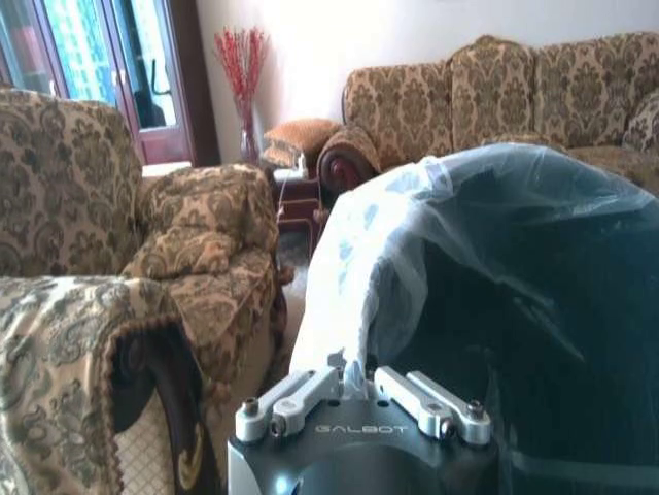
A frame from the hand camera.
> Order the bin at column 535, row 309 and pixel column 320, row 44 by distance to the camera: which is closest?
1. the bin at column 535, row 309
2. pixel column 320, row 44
1
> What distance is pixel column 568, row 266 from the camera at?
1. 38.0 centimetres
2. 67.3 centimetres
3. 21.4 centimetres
3
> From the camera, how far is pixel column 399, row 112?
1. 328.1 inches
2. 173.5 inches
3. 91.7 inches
3
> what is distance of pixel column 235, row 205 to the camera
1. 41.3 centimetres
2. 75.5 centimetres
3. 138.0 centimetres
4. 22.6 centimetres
3
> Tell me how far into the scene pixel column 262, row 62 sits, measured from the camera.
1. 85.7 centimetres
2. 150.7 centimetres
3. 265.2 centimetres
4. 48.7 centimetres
3
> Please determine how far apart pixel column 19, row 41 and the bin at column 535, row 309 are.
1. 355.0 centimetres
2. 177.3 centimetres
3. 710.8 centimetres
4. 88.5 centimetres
1
